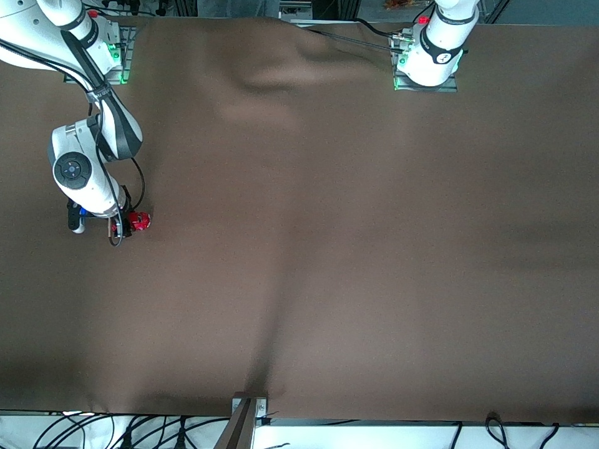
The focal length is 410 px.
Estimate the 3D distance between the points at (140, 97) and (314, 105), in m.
0.526
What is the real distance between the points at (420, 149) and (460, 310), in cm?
46.1
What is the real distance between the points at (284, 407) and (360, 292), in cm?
33.9
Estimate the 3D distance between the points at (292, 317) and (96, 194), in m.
0.553
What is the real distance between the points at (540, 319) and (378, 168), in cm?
55.9
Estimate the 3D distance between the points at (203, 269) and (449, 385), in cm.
66.6
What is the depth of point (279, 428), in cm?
95.1
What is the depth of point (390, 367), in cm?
98.9
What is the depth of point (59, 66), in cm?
70.7
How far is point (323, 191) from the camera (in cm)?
113.7
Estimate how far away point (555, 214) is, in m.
1.115
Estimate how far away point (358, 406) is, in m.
0.962
